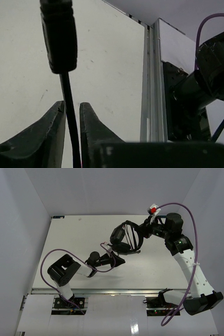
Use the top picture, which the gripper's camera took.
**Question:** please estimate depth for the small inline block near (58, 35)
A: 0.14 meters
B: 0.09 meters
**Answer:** B

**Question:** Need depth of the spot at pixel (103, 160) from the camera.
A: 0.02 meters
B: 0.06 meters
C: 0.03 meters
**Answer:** C

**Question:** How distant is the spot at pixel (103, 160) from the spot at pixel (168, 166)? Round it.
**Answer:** 0.01 meters.

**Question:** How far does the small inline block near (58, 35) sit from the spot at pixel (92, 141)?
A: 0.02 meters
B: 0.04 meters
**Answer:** B

